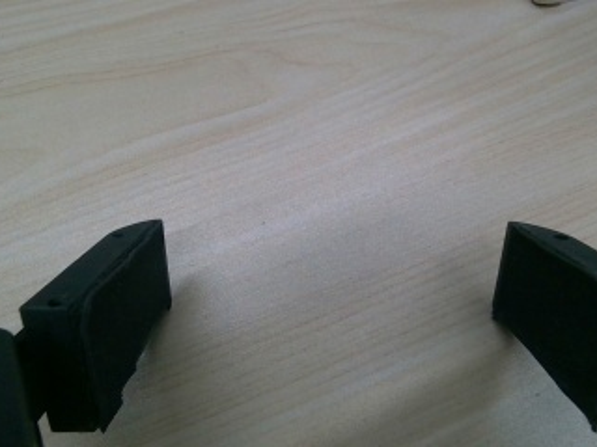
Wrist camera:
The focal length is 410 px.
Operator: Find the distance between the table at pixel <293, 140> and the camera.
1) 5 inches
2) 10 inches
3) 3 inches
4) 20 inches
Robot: 1
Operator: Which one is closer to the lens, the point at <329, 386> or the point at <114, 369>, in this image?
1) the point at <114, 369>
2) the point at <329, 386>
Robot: 1
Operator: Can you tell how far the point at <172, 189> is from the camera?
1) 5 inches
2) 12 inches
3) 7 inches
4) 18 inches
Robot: 1
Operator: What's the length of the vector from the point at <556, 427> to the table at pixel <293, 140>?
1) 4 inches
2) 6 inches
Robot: 1
